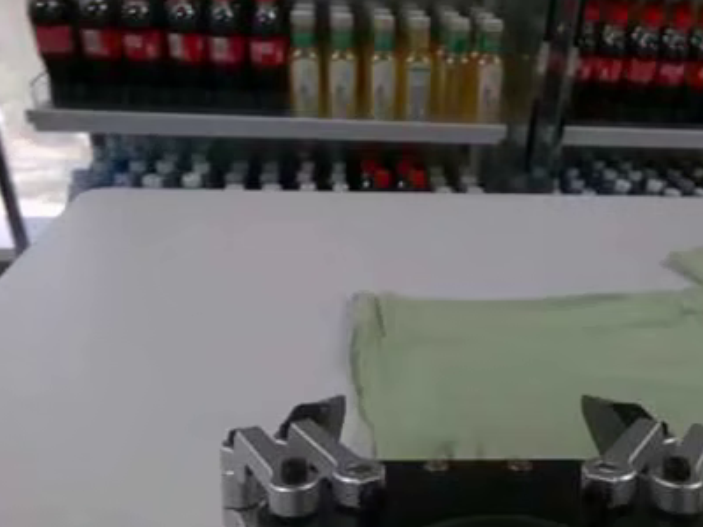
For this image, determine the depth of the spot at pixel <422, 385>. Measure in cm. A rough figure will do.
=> 38 cm
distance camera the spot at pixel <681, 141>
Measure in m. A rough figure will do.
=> 1.19 m
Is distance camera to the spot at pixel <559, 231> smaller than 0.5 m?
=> no
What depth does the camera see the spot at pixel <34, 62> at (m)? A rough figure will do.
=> 1.56 m
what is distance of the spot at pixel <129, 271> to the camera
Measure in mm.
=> 510 mm
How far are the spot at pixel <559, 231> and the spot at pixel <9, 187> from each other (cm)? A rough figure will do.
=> 96 cm
